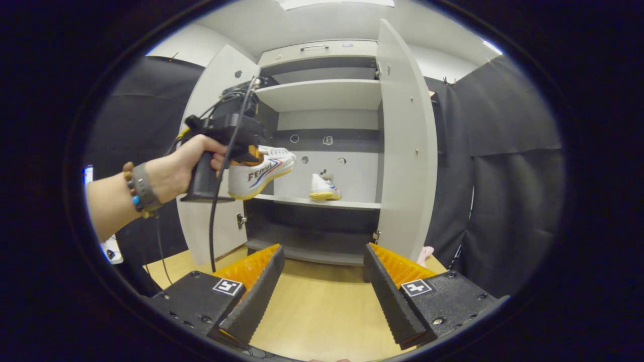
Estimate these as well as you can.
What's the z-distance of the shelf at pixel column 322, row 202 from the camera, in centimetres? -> Approximately 48.3 cm.
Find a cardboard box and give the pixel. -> No cardboard box in view, so I can't say.
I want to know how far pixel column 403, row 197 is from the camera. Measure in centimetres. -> That's 27.2 cm.
